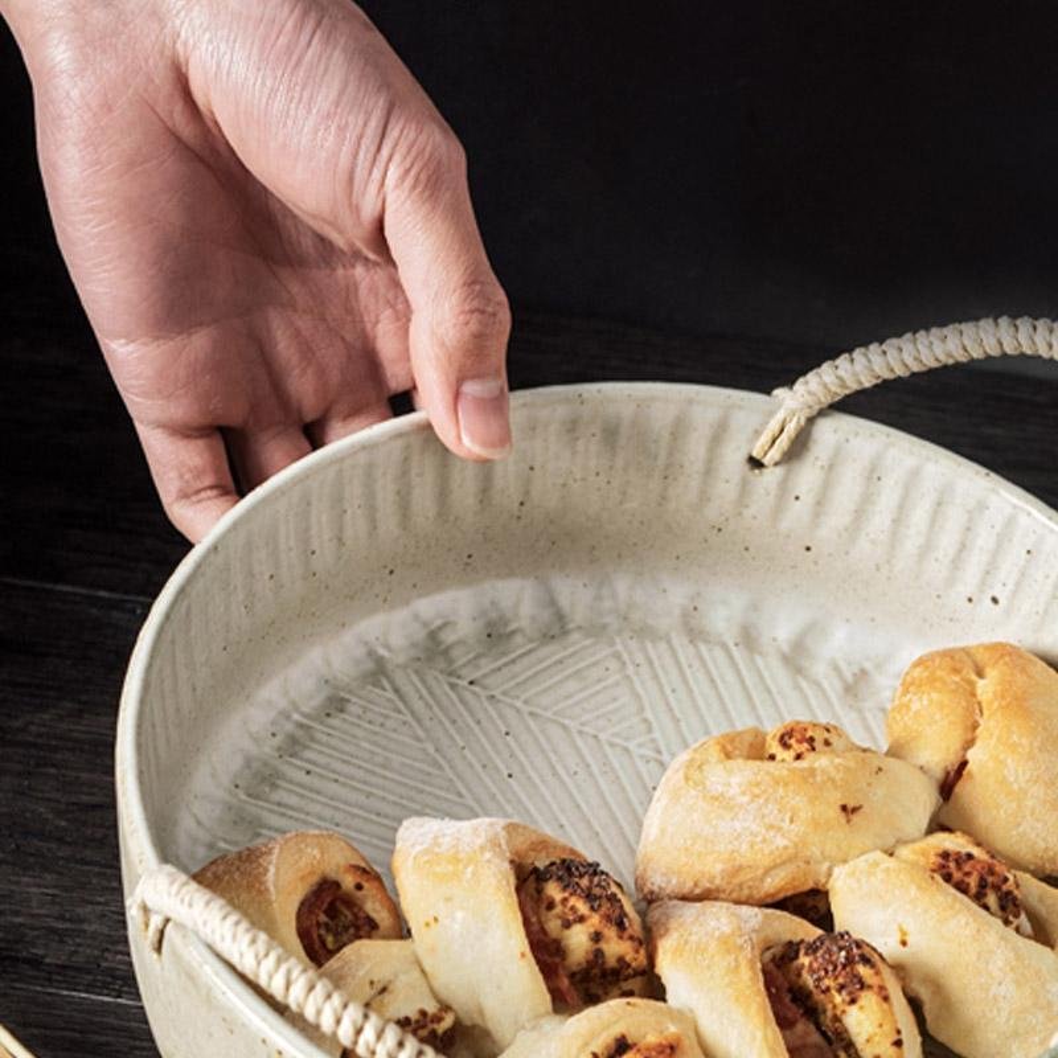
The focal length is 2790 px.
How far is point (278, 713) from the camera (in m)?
0.676
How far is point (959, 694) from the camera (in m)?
0.646
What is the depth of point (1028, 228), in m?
0.873
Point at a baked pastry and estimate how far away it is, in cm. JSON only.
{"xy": [774, 813], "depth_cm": 60.9}
